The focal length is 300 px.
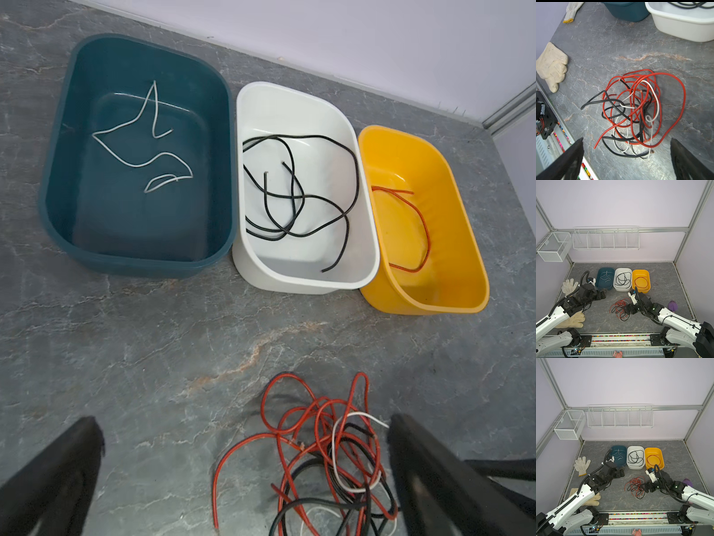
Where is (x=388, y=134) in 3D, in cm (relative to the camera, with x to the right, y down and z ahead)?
(16.7, -17.6, 44.1)

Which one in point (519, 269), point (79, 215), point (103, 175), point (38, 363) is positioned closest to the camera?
point (38, 363)

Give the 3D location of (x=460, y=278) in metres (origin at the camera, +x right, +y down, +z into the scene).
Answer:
(0.255, 0.013, 0.434)

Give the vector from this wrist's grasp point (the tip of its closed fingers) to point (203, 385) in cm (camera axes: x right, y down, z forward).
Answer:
(-5.3, 5.6, 19.2)

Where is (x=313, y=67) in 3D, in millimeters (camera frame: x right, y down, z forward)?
(81, -344, 561)

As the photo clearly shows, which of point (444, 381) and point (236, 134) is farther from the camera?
point (444, 381)

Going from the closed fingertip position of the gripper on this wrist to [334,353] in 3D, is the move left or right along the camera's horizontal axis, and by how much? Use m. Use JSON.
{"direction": "right", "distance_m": 0.086}

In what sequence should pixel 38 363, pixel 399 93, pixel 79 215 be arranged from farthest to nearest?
pixel 399 93 → pixel 79 215 → pixel 38 363

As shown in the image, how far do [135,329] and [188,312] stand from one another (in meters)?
0.054

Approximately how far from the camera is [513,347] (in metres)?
0.491

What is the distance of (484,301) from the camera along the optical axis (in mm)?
390

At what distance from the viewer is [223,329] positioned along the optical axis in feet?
1.026

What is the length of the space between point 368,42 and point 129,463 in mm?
659

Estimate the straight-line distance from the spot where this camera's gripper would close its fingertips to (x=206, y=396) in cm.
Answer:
20.7

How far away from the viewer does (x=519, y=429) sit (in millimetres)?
437

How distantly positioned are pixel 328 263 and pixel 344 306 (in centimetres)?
5.3

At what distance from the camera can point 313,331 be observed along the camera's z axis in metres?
0.357

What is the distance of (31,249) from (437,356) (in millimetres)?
486

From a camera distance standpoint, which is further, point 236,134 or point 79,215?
point 236,134

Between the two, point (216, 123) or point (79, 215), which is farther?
point (216, 123)

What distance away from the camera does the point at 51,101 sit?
0.315 metres

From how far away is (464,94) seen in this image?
672 millimetres

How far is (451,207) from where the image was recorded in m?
0.455

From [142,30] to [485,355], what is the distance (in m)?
0.650

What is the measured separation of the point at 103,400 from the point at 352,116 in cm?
53.0

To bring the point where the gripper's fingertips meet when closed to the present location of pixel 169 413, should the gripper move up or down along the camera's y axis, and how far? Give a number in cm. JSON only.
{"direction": "down", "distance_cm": 7.3}

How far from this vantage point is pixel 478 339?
46.6 cm
